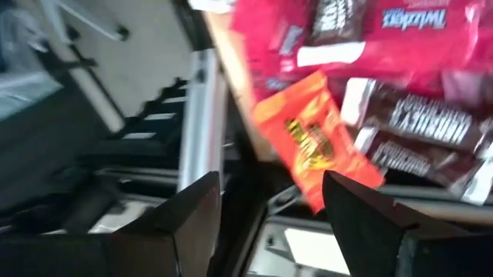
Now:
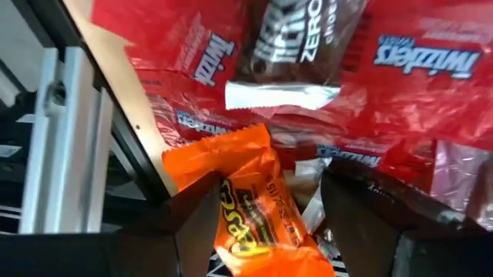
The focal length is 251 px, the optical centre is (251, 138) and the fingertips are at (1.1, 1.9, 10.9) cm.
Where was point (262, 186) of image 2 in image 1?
[322, 118]
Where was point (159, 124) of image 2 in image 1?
[255, 91]
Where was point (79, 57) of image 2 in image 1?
[212, 54]
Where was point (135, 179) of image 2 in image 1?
[235, 145]
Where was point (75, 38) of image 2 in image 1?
[211, 43]
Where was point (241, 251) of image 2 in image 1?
[310, 164]
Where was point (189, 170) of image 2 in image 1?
[270, 116]
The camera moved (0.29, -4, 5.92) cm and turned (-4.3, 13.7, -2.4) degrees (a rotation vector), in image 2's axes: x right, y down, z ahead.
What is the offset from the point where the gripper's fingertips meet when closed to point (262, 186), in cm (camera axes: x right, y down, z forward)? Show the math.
Same point in image 1: (322, 118)
Lens distortion: small
With the camera's turn undone = (322, 118) rotated by (4.3, -13.7, 2.4) degrees = (262, 102)
Disparity in y = 102 - 186 = -84 px
Pixels from centre = 102 - 138 = -36 px
Depth = (focal length × move down - pixels from centre × move ahead) / disparity = (251 × (-4) - (-36) × 5.92) / (-84) = (-1004 - (-213.12)) / (-84) = -790.88 / (-84) = 9.4 cm
Right of the camera = (x - centre x) × depth / focal length = (262 - 251) × 9.4 / 251 = 0.4 cm
Down from the camera = (y - centre y) × depth / focal length = (186 - 138) × 9.4 / 251 = 1.8 cm
Offset = (right, down, depth) - fingertips = (0.4, 1.8, 9.4) - (1.1, 1.9, 10.9) = (-0.7, -0.1, -1.5) cm
Between the fingers? yes
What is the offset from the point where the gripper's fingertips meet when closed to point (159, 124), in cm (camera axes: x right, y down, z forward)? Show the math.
Same point in image 1: (255, 91)
Lens distortion: small
With the camera's turn undone = (255, 91) rotated by (4.3, -13.7, 2.4) degrees = (196, 69)
Disparity in y = 69 - 124 = -55 px
Pixels from centre = 69 - 138 = -69 px
Depth = (focal length × move down - pixels from centre × move ahead) / disparity = (251 × (-4) - (-69) × 5.92) / (-55) = (-1004 - (-408.48)) / (-55) = -595.52 / (-55) = 10.8 cm
Right of the camera = (x - centre x) × depth / focal length = (159 - 251) × 10.8 / 251 = -4.0 cm
Down from the camera = (y - centre y) × depth / focal length = (124 - 138) × 10.8 / 251 = -0.6 cm
Offset = (right, down, depth) - fingertips = (-4.0, -0.6, 10.8) - (1.1, 1.9, 10.9) = (-5.1, -2.5, -0.1) cm
Between the fingers? no
